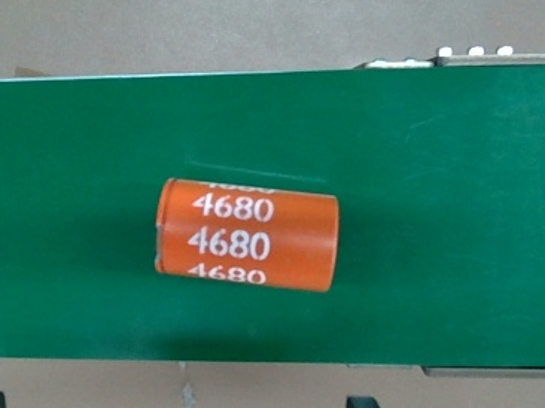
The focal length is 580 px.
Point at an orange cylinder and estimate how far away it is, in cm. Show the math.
Position in the image: (227, 233)
Edges: (157, 225), (336, 244)
Apparent size = √((336 - 157)² + (244 - 225)²) = 180 px
Physical size ≈ 8.1 cm
Depth = focal length × physical size / apparent size = 580 × 8.1 / 180 = 26.1 cm
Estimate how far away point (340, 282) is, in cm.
29.0
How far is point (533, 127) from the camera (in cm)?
27.2
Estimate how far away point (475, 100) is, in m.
0.272
